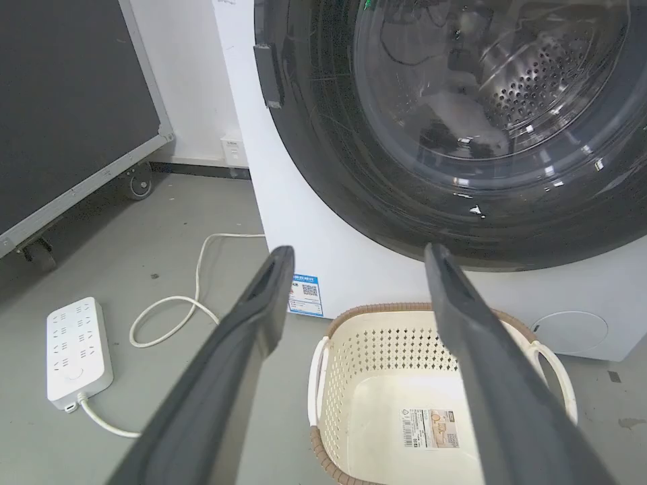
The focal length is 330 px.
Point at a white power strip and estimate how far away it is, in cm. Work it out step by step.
Position in the image: (79, 372)
Opposite edges: (46, 360), (107, 349)
Size in the image = sqrt((107 - 46)**2 + (360 - 349)**2) = 62 px
Real size ~ 11.5 cm
Depth = focal length * real size / size in the image = 330 * 11.5 / 62 = 61.2 cm
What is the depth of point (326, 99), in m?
0.359
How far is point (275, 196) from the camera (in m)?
0.475
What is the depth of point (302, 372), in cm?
58.1
